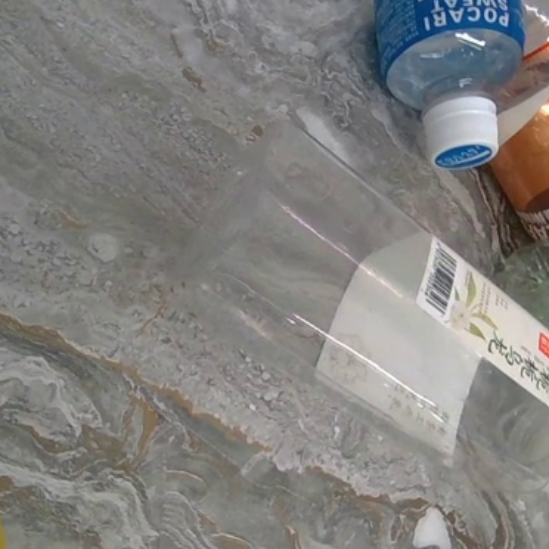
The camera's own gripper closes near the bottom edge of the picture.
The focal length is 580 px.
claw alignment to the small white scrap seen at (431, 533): Right 62 mm; down 120 mm
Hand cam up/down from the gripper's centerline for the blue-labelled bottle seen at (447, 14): Up
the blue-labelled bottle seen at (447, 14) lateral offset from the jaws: Right 65 mm
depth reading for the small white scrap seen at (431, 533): 248 mm
